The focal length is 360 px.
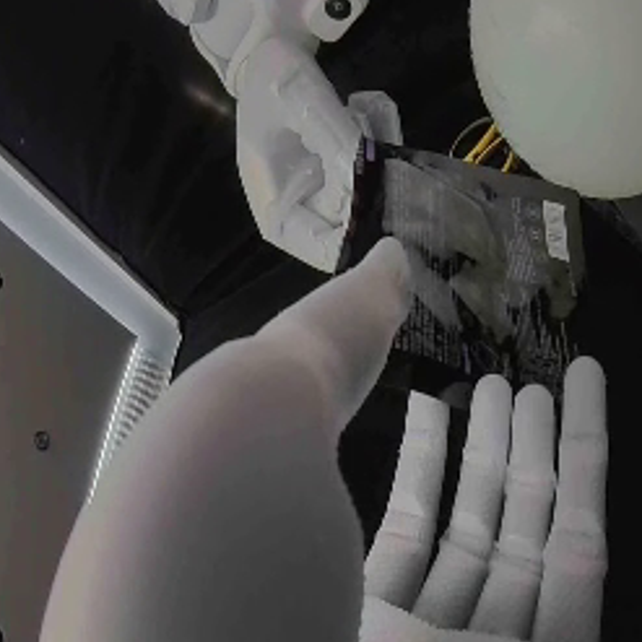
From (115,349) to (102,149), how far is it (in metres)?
0.707

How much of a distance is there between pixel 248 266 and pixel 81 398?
84.8 cm

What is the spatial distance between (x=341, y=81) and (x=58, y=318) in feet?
4.326

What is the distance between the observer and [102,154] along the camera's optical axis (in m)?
1.318

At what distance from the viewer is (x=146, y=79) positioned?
1.135m

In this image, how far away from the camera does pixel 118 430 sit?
1.336 m

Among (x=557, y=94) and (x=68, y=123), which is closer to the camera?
(x=557, y=94)

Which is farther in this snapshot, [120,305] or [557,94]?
[120,305]

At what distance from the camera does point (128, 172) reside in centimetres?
138.1

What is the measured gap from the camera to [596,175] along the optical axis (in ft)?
0.536

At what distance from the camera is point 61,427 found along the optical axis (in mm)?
1166

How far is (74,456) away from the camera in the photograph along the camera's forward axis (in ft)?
3.838

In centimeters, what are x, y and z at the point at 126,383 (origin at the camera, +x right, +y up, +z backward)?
(-88.4, -19.0, -146.1)

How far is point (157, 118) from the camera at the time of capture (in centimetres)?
123.7

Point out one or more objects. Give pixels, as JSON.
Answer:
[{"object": "balloon", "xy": [596, 29]}]

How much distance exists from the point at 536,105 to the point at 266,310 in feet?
4.009

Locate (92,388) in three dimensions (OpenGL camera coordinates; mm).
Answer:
(-979, -184, -1327)

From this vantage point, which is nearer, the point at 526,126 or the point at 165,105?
the point at 526,126
